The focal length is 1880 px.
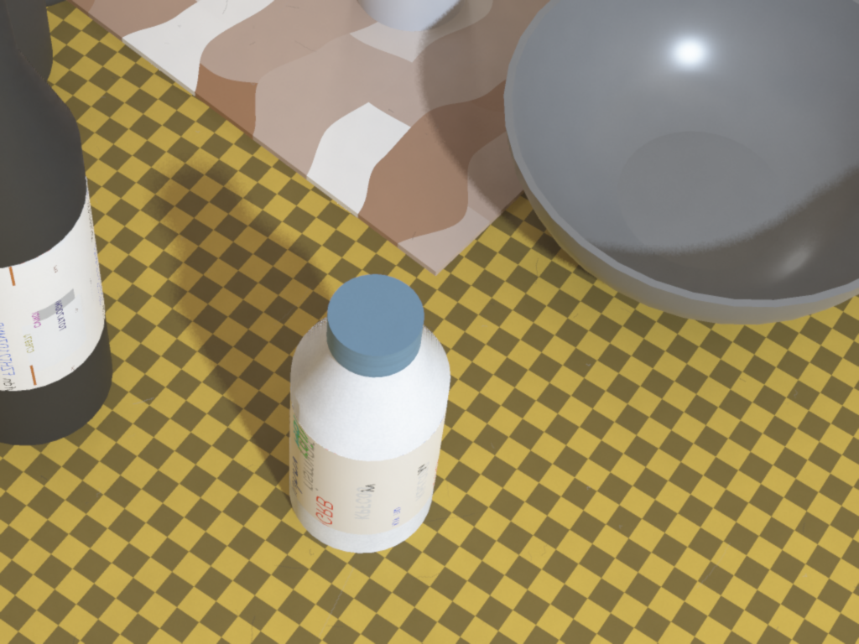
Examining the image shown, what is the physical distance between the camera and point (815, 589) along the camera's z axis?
672mm

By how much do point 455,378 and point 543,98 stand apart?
4.73 inches

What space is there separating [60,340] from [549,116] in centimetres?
22.4

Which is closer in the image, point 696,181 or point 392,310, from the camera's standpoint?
point 392,310

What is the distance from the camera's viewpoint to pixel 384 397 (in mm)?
591

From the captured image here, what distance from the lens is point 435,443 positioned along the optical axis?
0.63 metres

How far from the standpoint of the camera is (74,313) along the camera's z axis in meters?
0.63

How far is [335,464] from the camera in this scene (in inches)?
24.20

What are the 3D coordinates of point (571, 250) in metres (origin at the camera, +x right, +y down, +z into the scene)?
(0.052, -0.026, 0.683)

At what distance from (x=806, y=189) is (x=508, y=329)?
0.455ft

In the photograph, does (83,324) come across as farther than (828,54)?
No

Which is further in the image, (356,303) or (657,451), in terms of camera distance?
(657,451)

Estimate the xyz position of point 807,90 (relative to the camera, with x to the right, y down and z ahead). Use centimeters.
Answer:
(15.4, -9.4, 76.7)

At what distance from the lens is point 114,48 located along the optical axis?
0.78m

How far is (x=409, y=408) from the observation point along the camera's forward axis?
597 mm

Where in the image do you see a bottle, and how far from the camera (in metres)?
[367, 417], 0.594 metres

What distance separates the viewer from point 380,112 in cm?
77.0

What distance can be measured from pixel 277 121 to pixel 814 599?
284 millimetres
